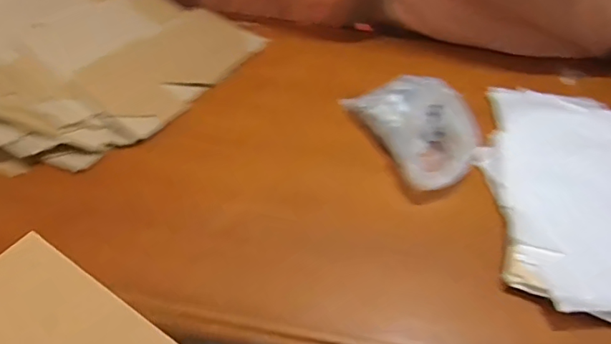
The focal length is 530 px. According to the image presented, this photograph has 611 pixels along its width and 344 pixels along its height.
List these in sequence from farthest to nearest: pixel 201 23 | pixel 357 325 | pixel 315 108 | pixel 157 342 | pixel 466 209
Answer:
pixel 201 23, pixel 315 108, pixel 466 209, pixel 357 325, pixel 157 342

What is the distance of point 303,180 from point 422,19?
0.713 metres

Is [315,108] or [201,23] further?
[201,23]

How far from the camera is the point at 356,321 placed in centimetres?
74.7

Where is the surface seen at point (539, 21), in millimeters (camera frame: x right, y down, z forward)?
(521, -337, 1189)

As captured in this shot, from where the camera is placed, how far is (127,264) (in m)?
0.779

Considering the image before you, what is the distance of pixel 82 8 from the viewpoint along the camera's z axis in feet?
3.478

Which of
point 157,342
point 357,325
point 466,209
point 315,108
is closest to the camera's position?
point 157,342

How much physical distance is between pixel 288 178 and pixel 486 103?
0.501m

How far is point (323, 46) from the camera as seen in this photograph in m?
1.164

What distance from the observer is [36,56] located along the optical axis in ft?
3.271

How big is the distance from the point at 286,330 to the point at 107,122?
0.503 m

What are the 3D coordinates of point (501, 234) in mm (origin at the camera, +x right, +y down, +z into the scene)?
(303, 97, 822)

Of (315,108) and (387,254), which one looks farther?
(315,108)

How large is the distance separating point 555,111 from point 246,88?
62.0 cm

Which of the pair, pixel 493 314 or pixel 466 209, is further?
pixel 466 209

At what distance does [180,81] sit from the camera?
105.5 cm

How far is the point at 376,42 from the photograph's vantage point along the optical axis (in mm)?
1172

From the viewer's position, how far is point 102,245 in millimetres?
782

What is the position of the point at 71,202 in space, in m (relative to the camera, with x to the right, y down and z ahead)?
(-0.369, 0.048, 0.822)

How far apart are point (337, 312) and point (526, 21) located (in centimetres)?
84.2

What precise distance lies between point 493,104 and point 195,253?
2.239 ft

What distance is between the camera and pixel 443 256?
799 mm
